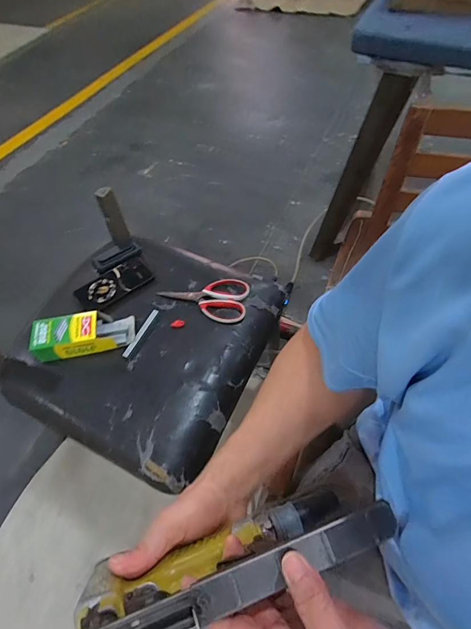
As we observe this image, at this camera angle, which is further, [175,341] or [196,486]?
[175,341]

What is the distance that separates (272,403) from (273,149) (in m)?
1.824

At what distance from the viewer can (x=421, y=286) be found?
0.200 m

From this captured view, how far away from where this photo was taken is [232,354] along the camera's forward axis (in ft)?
2.163

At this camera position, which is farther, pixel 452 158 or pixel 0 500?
pixel 0 500

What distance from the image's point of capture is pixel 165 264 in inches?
30.85

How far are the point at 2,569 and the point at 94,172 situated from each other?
1610 mm

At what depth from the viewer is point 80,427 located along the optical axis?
2.055ft

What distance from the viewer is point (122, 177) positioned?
5.800ft

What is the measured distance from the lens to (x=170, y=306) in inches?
28.25

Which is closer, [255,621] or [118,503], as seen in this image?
[255,621]

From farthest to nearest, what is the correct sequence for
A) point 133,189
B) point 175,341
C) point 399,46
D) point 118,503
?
point 133,189 > point 118,503 > point 399,46 > point 175,341

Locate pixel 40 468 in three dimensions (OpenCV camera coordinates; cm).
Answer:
(-53.0, 41.6, 94.5)

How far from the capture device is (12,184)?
5.590ft

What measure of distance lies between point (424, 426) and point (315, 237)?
1171mm

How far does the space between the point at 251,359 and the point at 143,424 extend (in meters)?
0.227

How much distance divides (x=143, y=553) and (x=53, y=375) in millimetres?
419

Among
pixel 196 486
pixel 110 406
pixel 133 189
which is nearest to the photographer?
pixel 196 486

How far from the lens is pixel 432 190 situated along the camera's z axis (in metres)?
0.210

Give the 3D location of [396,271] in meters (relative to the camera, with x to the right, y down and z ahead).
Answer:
(0.095, -0.026, 0.218)

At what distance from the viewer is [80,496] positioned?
0.926m

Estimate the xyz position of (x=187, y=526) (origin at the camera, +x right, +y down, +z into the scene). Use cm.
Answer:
(-4.8, 20.5, 35.3)

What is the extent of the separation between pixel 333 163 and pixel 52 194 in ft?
4.385
